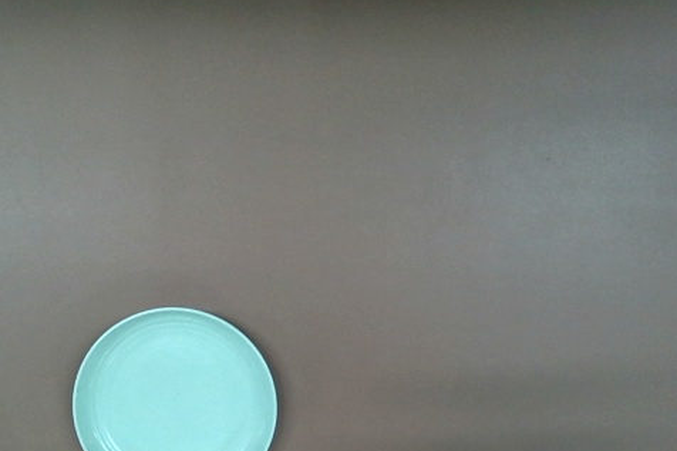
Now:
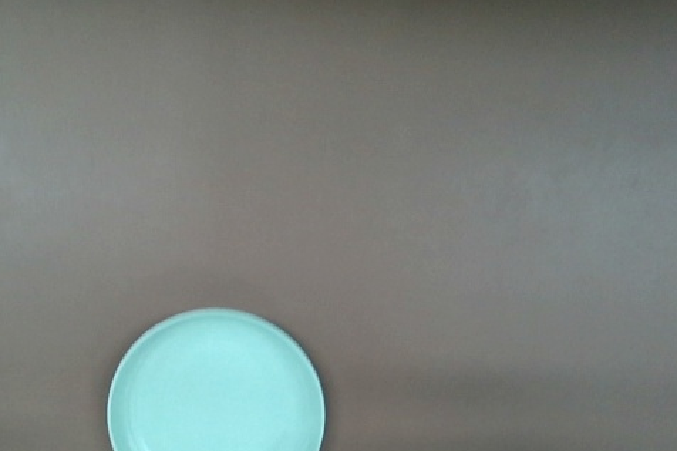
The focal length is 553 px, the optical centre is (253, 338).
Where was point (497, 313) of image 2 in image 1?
[432, 292]
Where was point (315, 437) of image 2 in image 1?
[270, 421]
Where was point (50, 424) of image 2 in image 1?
[23, 428]
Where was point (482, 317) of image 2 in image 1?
[419, 297]
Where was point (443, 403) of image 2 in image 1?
[390, 380]
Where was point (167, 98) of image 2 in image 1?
[107, 116]
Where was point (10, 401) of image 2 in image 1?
out of view
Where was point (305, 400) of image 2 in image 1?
[258, 387]
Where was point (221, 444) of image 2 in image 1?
[183, 435]
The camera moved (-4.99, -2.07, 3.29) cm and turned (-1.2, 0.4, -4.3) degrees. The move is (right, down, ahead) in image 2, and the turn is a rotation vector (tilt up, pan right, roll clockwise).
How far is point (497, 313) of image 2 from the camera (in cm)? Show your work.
Match in image 1: (432, 292)
Lens distortion: small
With the camera's turn undone = (432, 292) rotated by (1.2, -0.4, 4.3) degrees = (431, 294)
Parallax in x = 431 - 497 = -66 px
Pixels from centre = 431 - 253 = 178 px
Depth = (focal length * move right - pixels from centre * move ahead) / parallax = (553 * (-4.99) - 178 * 3.29) / (-66) = (-2759.47 - 585.62) / (-66) = -3345.09 / (-66) = 50.7 cm
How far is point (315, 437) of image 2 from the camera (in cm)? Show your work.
Match in image 1: (270, 421)
Lens distortion: small
With the camera's turn undone = (270, 421) rotated by (1.2, -0.4, 4.3) degrees = (260, 410)
Parallax in x = 260 - 315 = -55 px
Pixels from centre = 260 - 253 = 7 px
Depth = (focal length * move right - pixels from centre * move ahead) / parallax = (553 * (-4.99) - 7 * 3.29) / (-55) = (-2759.47 - 23.03) / (-55) = -2782.5 / (-55) = 50.6 cm
